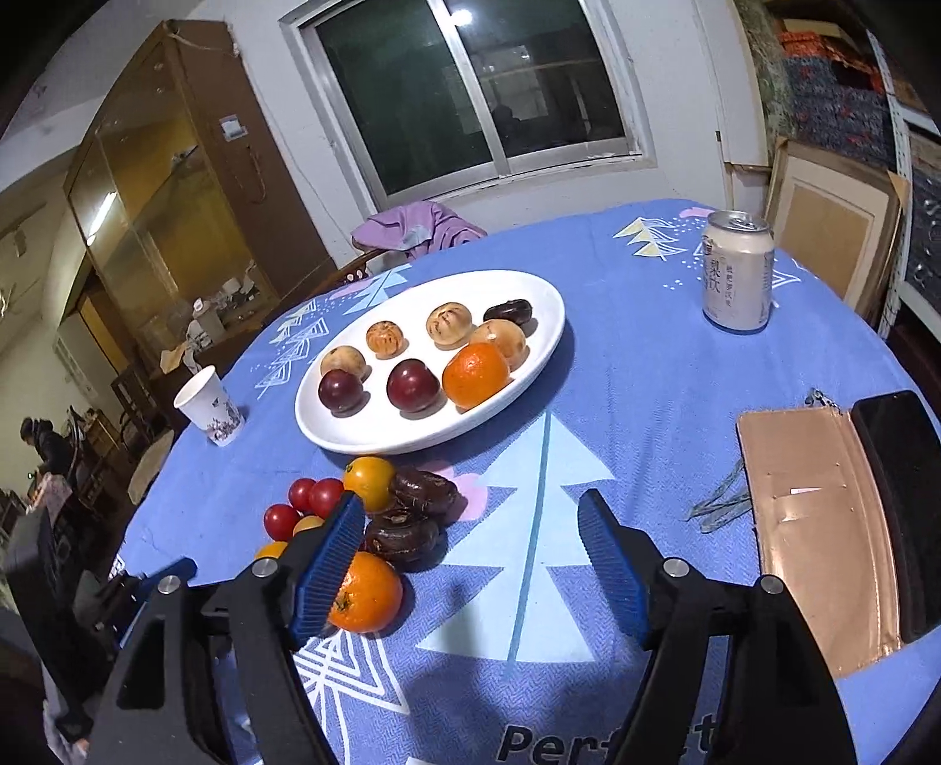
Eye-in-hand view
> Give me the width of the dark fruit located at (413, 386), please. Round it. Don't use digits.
four centimetres
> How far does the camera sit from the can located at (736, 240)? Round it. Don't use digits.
nineteen centimetres
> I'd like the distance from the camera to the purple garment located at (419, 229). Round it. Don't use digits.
one hundred two centimetres
